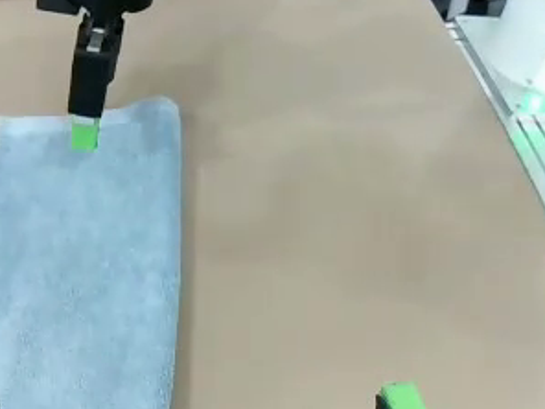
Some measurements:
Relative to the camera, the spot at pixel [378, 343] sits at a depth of 18.0 inches.
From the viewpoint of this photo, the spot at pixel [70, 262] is 19.0 inches away.
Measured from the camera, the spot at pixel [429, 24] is 29.6 inches away.
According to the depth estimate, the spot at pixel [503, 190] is 22.4 inches from the camera.
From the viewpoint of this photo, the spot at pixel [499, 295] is 19.3 inches away.
